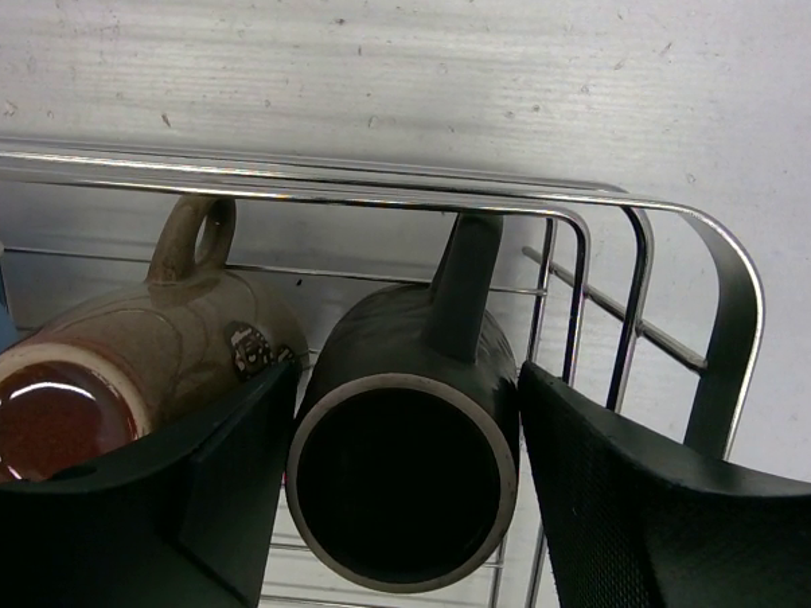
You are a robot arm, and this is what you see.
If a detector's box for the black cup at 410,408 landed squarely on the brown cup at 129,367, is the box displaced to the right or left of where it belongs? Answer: left
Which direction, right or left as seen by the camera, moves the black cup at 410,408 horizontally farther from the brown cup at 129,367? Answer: right
